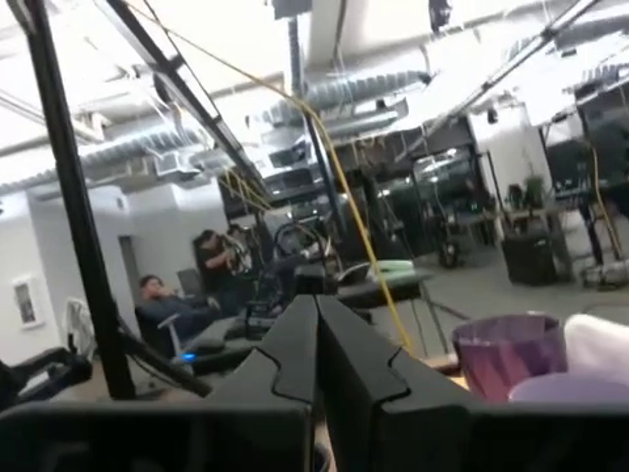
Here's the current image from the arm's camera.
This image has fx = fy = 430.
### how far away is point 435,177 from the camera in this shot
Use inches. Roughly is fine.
205 inches

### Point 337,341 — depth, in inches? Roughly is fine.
3 inches

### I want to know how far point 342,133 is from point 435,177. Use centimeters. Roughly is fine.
122 centimeters

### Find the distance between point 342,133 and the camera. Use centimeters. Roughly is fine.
521 centimeters

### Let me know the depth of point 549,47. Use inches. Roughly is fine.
179 inches

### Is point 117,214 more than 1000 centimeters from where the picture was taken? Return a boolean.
False

